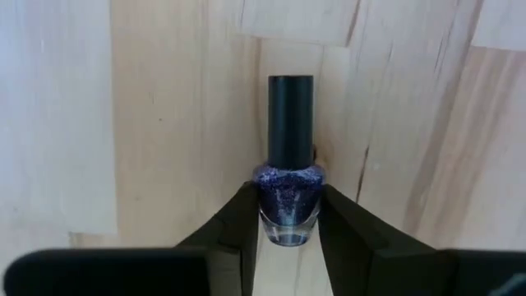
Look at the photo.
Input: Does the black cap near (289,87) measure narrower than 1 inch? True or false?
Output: true
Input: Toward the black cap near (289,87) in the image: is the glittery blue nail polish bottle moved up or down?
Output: up
